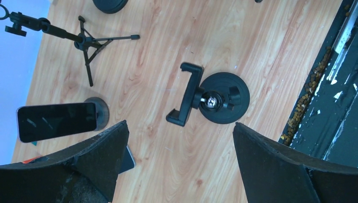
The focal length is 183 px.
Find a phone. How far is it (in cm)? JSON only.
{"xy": [55, 122], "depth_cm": 37.7}
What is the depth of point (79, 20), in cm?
50.7
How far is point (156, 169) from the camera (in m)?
0.46
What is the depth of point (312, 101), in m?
0.36
